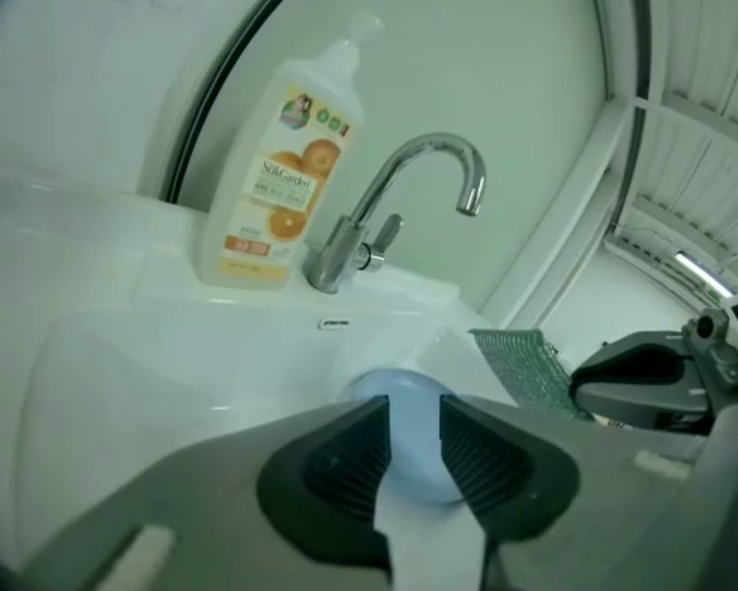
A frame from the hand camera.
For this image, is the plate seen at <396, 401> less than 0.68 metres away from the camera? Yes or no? Yes.
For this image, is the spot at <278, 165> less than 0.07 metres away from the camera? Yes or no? No.
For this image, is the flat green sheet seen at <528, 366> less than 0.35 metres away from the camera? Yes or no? Yes.
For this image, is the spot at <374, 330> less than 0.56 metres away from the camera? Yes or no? Yes.
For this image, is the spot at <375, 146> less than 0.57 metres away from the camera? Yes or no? Yes.
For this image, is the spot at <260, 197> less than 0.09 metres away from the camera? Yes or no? No.
